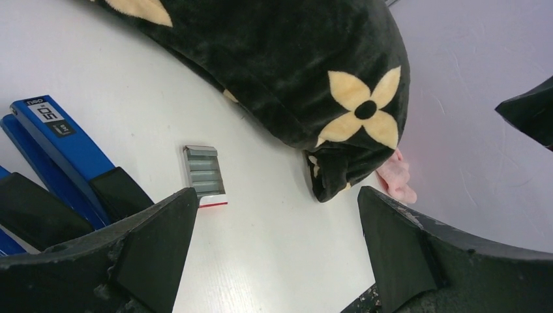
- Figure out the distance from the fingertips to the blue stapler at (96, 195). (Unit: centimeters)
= 13.4
